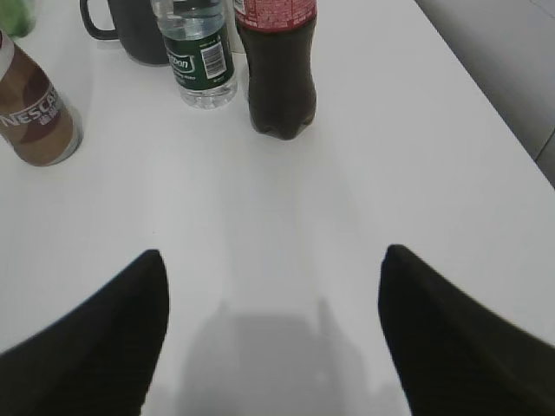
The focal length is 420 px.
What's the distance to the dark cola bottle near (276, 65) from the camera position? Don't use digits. thirty centimetres
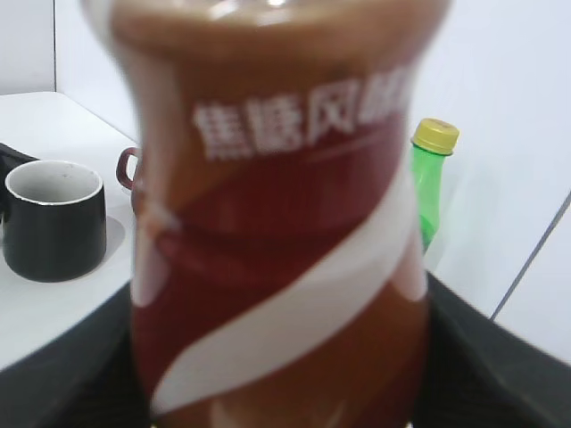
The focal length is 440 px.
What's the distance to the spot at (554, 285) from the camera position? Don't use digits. forty centimetres
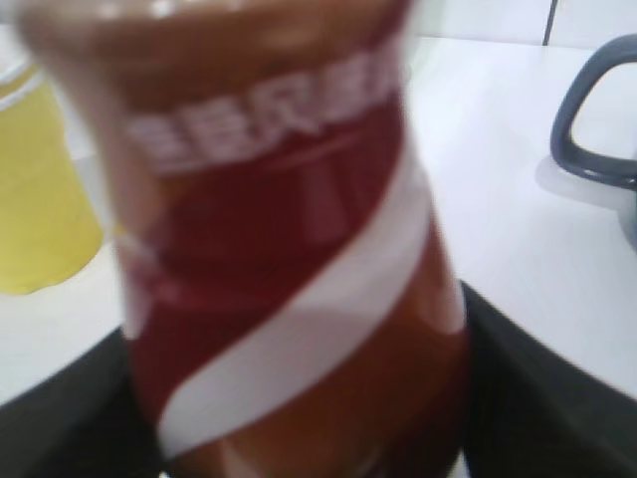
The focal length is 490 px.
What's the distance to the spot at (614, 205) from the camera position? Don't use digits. eighteen centimetres
